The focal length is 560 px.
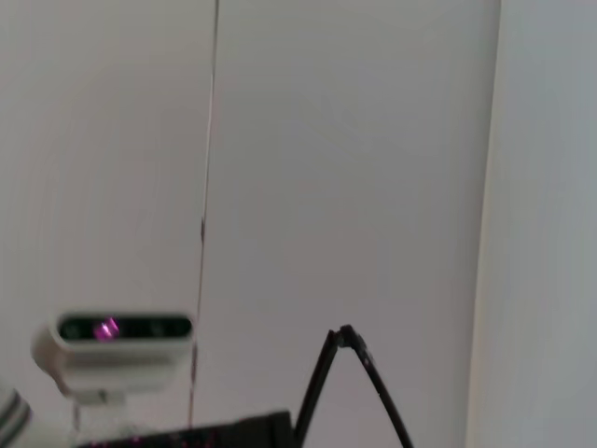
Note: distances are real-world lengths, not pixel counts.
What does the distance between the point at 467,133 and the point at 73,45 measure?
1.461 ft

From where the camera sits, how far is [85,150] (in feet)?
2.020

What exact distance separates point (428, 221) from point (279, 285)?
7.87 inches

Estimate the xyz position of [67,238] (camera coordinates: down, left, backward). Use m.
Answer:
(0.014, 0.257, -0.618)

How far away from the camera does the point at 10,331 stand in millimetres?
612

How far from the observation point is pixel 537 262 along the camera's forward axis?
61.5 cm

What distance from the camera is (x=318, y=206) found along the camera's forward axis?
0.689 metres

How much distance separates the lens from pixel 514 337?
64.2 cm

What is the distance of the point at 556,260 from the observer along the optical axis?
1.930 ft

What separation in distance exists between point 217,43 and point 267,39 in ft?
0.191

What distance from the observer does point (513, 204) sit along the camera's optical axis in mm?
626

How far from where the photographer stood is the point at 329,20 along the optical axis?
2.211 feet

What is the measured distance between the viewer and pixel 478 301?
2.276 feet

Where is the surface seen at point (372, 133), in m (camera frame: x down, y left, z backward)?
(-0.112, -0.083, -0.689)

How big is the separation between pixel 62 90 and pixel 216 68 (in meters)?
0.167

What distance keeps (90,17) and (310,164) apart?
288 millimetres

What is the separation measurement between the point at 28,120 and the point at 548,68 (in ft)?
1.795

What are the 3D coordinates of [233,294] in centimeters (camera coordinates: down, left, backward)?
(8.2, 8.5, -67.3)
